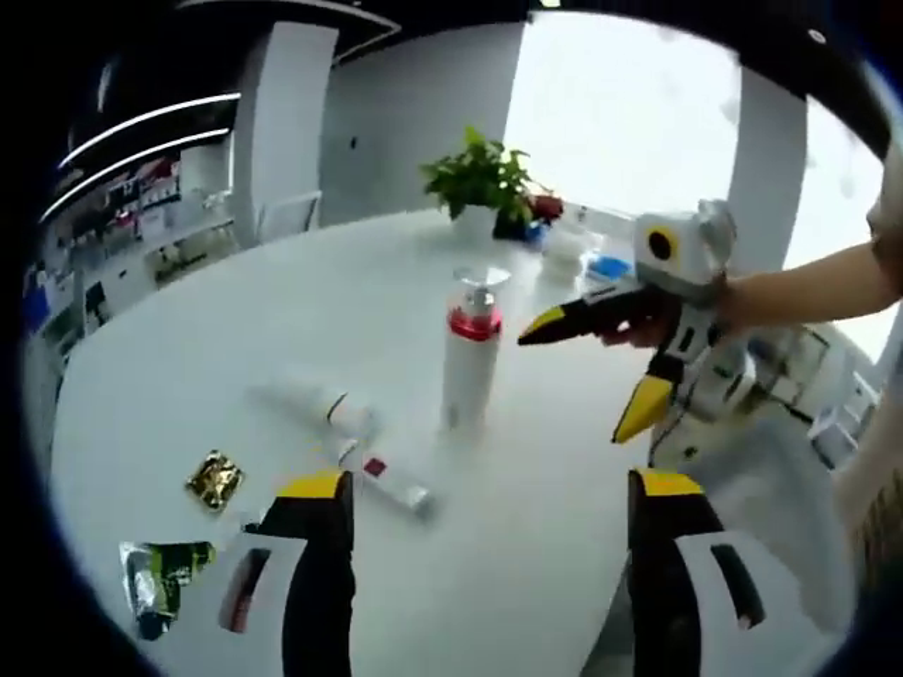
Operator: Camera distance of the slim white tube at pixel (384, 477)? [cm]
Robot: It's roughly 22.0 cm from the lens.
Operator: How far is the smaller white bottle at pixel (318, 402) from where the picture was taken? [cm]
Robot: Approximately 27.8 cm.
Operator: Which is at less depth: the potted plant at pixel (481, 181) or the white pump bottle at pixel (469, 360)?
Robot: The white pump bottle is the nearer one.
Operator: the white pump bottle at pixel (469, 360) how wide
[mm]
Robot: Roughly 44 mm.
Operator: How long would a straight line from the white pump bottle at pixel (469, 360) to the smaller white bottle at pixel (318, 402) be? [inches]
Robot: I'd say 6.8 in.
